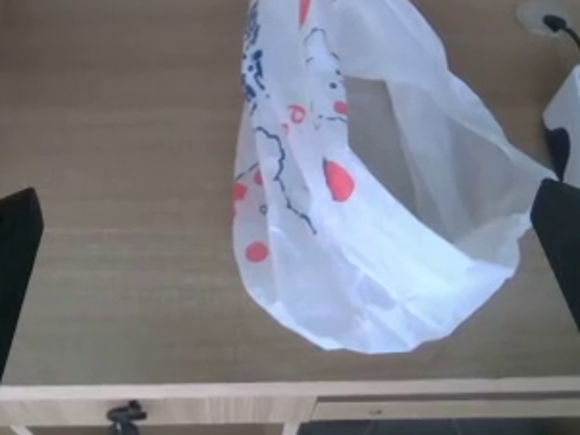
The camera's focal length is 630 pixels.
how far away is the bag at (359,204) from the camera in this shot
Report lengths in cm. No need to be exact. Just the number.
41
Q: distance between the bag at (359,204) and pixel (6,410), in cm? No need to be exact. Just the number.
34
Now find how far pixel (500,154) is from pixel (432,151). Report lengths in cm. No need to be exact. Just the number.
6
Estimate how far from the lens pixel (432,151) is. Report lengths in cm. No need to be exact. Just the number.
58
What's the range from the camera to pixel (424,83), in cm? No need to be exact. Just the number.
59
